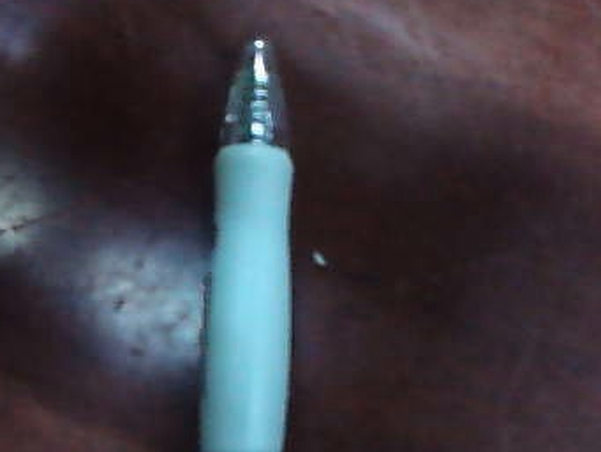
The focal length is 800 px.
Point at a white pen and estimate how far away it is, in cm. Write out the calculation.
Pixel: (251, 281)
Edges: (204, 344), (289, 348)
Size in pixels = √((289 − 204)² + (348 − 344)²) = 85 px
Physical size ≈ 1.1 cm
Distance = focal length × physical size / size in pixels = 800 × 1.1 / 85 = 10.4 cm
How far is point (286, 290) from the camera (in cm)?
10.5
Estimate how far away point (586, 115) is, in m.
0.12
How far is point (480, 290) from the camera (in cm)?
11.0
